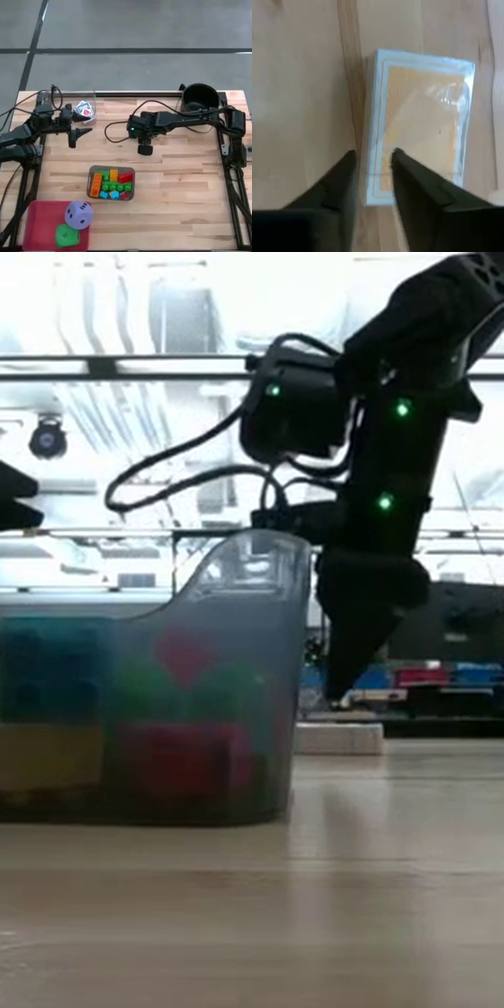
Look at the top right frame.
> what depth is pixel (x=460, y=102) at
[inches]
6.0 inches
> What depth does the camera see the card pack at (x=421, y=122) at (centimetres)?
14.5 centimetres
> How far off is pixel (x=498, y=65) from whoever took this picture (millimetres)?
184 millimetres
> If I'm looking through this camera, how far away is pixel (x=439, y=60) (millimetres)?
145 millimetres
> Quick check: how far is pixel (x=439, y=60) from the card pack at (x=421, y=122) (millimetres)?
39 millimetres
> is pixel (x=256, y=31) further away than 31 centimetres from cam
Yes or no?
no
